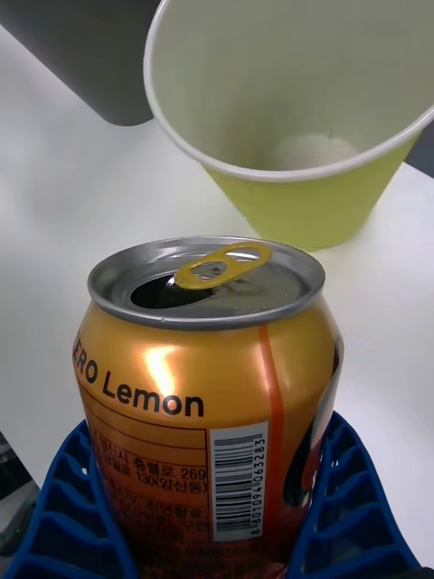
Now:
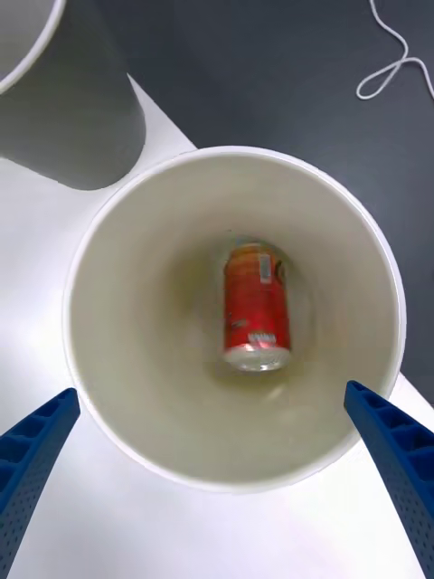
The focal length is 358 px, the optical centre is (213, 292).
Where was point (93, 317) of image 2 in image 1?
[171, 105]
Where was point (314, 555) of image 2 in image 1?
out of view
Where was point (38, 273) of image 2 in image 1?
[100, 208]
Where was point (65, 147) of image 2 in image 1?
[121, 52]
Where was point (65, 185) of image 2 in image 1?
[119, 123]
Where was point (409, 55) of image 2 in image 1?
out of view
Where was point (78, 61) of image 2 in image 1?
out of view
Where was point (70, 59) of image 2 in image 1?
out of view
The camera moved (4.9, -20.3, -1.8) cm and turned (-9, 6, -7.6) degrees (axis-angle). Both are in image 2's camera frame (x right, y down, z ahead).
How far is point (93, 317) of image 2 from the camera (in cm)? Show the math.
Match in image 1: (171, 105)
Lens distortion: small
Corrected for the turn = (171, 105) rotated by (9, -6, 7.6) degrees = (158, 15)
Disparity in y = 15 − 317 = -302 px
Pixels from centre = 15 − 292 = -277 px
Depth = (focal length × move down − pixels from centre × move ahead) ÷ disparity = (358 × (-20.3) − (-277) × (-1.8)) ÷ (-302) = (-7267.4 − 498.6) ÷ (-302) = -7766 ÷ (-302) = 25.7 cm
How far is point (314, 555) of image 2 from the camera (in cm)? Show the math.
Match in image 1: out of view, so can't triangulate
Depth by eye ≈ 41.3 cm
